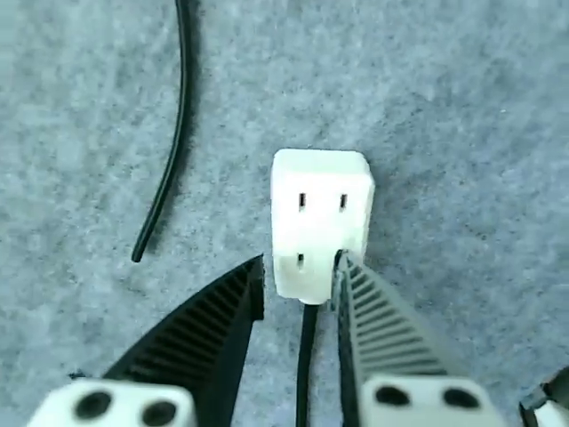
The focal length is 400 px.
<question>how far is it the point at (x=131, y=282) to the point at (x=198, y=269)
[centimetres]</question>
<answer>Roughly 2.7 cm</answer>
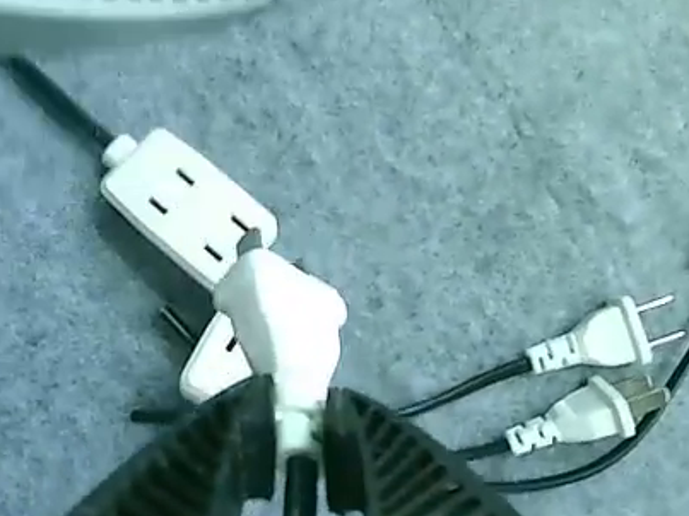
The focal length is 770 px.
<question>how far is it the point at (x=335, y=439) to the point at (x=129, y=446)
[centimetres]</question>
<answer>Roughly 14.1 cm</answer>
